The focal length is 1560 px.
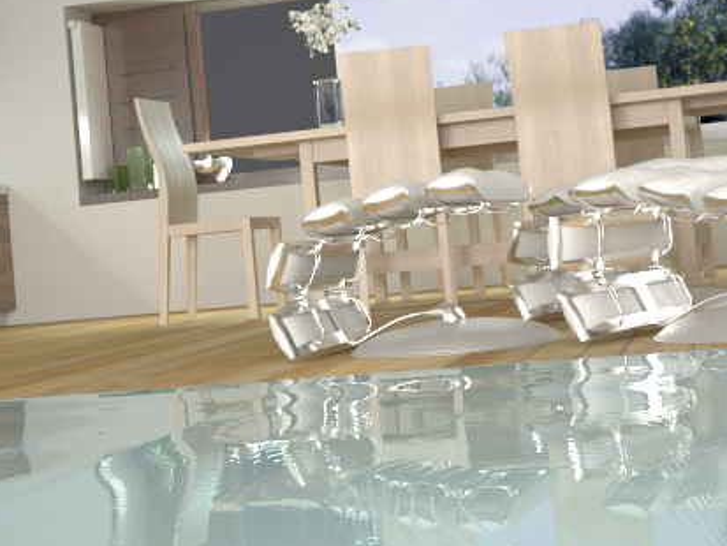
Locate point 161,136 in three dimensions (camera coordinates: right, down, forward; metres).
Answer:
(-0.92, -0.62, 7.01)

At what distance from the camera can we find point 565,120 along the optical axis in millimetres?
5833

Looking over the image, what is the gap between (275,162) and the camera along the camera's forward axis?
9.00 meters

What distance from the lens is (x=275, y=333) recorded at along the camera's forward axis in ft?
12.7

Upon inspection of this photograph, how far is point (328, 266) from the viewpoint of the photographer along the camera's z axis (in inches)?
161

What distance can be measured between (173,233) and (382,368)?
11.6 feet

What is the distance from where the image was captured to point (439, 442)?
7.01 feet

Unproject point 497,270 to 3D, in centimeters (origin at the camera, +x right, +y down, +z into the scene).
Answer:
(71, -2, 830)

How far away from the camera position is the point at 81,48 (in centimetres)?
882

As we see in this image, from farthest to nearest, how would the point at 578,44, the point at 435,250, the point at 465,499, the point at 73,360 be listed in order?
the point at 435,250
the point at 578,44
the point at 73,360
the point at 465,499

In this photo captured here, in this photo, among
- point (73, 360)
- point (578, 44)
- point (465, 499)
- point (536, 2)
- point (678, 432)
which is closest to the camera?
point (465, 499)

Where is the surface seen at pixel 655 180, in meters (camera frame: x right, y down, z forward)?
(0.64, -0.20, 3.42)

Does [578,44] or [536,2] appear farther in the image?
[536,2]

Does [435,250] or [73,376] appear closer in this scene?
[73,376]

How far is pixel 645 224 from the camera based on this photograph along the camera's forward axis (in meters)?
3.84

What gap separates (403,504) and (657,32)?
7155mm

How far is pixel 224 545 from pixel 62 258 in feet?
24.6

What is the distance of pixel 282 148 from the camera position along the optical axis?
21.8 ft

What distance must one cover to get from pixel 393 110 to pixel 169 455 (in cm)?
388

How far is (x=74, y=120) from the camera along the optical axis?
884 centimetres

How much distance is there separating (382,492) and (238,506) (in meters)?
0.16

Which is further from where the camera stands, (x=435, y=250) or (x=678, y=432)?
(x=435, y=250)

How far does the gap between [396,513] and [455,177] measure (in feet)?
6.99
